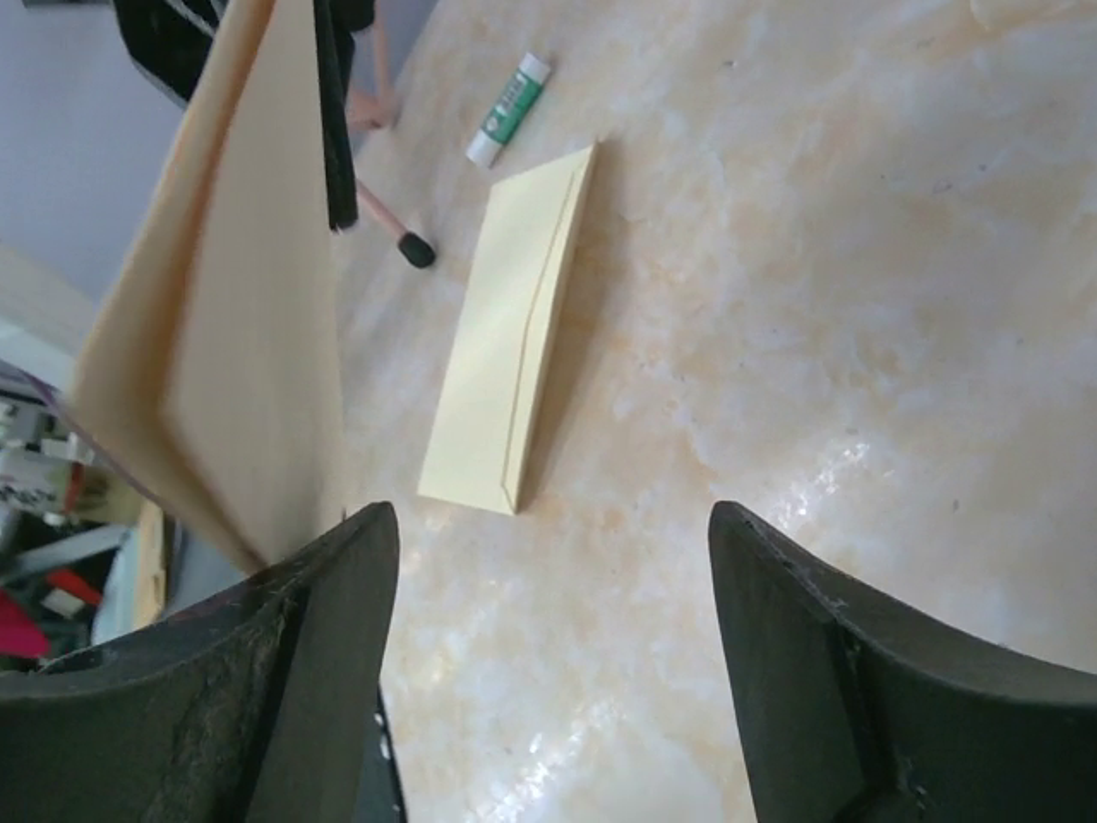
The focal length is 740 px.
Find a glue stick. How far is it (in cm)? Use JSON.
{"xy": [525, 86], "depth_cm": 49.4}
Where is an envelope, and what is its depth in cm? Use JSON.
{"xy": [232, 367], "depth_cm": 10.2}
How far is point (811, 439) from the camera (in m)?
0.275
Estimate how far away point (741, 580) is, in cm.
12.3
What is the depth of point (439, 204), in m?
0.578
